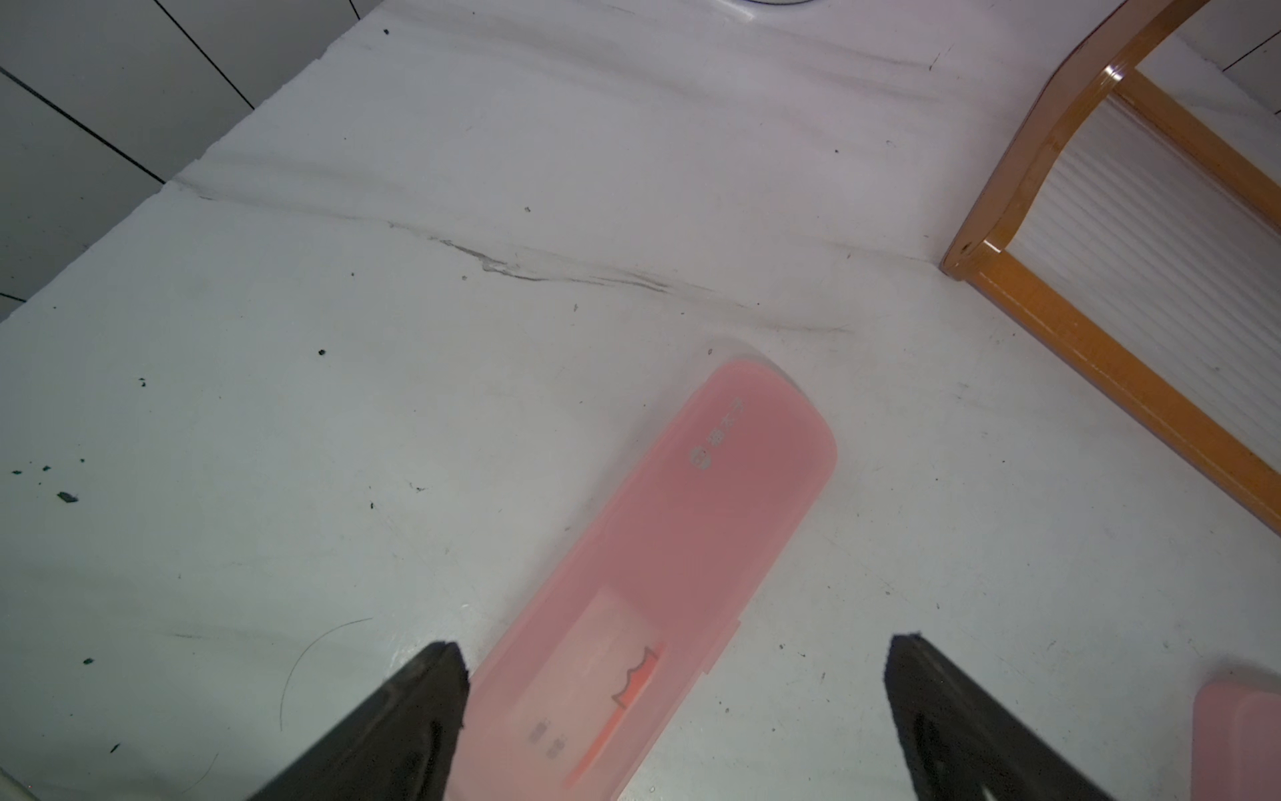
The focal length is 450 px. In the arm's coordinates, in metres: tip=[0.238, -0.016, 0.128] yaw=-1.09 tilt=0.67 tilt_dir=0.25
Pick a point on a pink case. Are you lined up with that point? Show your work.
Pink case: pixel (584, 679)
Going straight down, the gripper lands at: (616, 567)
Error right in the image ~ -0.013 m
Error up in the image ~ -0.043 m
Image right, in the arm's axes = (cos(yaw), sin(yaw)) = (cos(-1.09), sin(-1.09)) = (0.462, -0.887)
Image up, in the arm's axes = (-sin(yaw), cos(yaw)) = (0.887, 0.462)
Move = error right * image right + error up * image up = -0.013 * (0.462, -0.887) + (-0.043) * (0.887, 0.462) = (-0.044, -0.008) m
New position = tip + move = (0.238, -0.016) + (-0.044, -0.008) = (0.194, -0.024) m
Length of the move = sqrt((-0.044)**2 + (-0.008)**2) = 0.045 m
Lined up (within 0.02 m)? 0.045 >= 0.02, so no
